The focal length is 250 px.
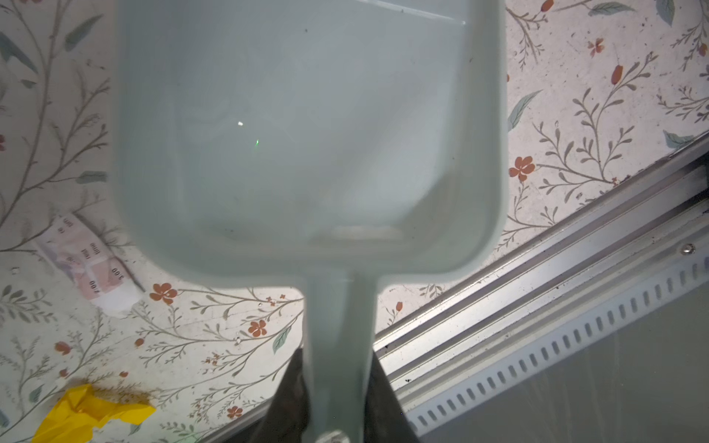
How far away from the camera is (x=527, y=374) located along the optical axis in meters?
0.247

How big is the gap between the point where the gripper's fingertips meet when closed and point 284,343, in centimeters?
13.9

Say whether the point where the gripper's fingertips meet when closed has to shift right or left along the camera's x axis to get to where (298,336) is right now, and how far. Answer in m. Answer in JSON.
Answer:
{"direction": "left", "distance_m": 0.029}

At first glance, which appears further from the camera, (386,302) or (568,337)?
(568,337)

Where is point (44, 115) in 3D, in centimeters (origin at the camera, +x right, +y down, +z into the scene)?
(-18.0, -6.2, 15.4)

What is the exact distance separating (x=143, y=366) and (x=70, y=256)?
108mm

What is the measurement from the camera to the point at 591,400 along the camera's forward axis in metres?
0.264

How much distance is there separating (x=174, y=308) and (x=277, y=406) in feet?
0.578

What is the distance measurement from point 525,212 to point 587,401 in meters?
0.230

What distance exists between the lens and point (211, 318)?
205 millimetres

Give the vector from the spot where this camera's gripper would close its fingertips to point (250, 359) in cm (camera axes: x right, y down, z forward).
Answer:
(-7.2, 6.4, 12.5)

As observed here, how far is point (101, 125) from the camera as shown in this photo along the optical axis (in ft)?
0.519

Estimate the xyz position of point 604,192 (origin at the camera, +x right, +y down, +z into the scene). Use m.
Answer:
(0.214, -0.021, 0.196)

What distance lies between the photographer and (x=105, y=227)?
179 millimetres

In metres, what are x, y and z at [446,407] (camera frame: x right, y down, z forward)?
(0.116, 0.178, 0.253)

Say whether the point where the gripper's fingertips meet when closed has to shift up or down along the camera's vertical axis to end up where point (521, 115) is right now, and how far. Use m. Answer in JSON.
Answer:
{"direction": "up", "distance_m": 0.120}

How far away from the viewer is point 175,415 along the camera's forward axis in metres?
0.233

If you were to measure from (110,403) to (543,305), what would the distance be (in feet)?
1.268

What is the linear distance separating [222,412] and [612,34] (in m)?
0.410

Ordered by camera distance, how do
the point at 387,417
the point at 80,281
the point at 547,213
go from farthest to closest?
1. the point at 547,213
2. the point at 80,281
3. the point at 387,417

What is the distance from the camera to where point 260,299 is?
203mm

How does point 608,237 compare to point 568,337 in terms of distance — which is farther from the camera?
point 568,337

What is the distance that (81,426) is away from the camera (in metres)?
0.209

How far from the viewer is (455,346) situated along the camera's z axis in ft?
0.764

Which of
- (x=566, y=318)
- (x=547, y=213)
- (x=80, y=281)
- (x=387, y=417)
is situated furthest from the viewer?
(x=566, y=318)

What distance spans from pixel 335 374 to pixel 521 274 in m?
0.215

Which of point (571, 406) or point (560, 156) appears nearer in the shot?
point (560, 156)
